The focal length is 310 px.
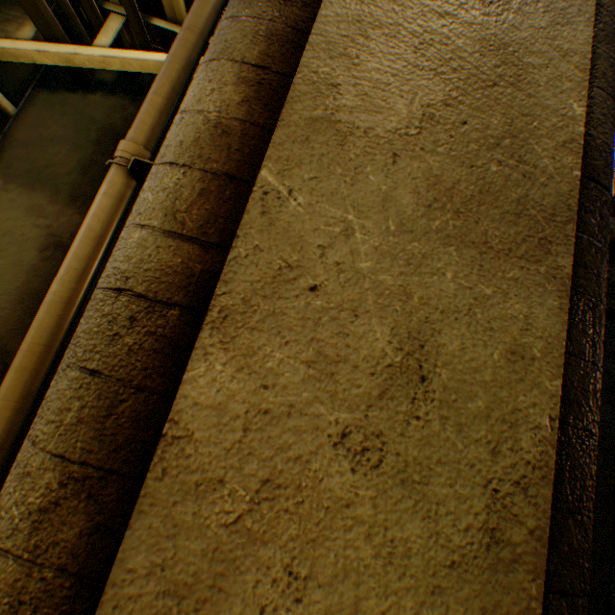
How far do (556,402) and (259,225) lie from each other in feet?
4.80

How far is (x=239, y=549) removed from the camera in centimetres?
106

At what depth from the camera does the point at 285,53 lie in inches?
78.3

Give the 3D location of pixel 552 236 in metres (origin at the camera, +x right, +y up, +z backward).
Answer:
(1.16, 0.34, -1.46)

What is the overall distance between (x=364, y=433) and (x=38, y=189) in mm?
3921

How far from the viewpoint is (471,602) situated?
111 centimetres

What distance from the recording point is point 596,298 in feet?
6.25

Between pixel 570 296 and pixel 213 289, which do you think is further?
pixel 570 296

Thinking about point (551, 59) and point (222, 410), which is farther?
point (551, 59)

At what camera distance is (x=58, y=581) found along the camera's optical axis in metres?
1.30

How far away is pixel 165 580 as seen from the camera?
3.36ft

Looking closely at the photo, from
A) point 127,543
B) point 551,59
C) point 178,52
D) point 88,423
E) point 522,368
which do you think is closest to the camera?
point 127,543

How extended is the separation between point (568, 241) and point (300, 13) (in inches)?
86.2

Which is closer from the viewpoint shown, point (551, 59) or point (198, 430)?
point (198, 430)

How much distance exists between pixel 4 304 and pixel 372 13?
3.74 meters

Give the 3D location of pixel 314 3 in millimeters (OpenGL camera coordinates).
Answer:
(49, 2079, -2102)

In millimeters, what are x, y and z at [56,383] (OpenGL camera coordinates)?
(-1258, -382, -1539)

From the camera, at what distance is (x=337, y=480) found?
1.14 m

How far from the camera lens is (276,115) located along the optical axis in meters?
1.89

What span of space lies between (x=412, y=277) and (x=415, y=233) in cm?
21

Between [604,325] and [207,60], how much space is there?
5887mm

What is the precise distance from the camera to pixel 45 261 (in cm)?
299

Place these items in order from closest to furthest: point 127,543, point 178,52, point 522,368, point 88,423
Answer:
point 127,543 < point 522,368 < point 88,423 < point 178,52
